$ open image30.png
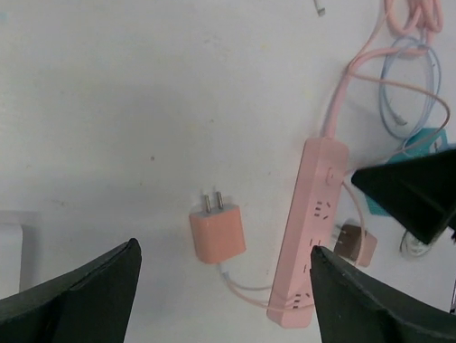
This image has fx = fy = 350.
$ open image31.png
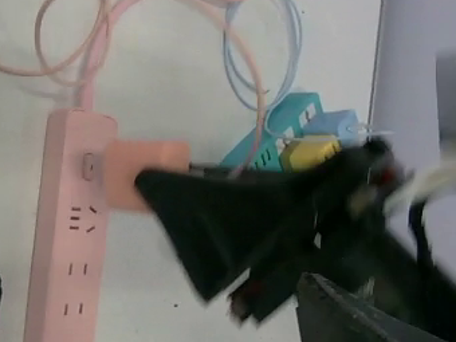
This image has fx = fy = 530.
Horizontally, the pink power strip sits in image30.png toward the right.
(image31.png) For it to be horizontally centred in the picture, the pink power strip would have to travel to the right.
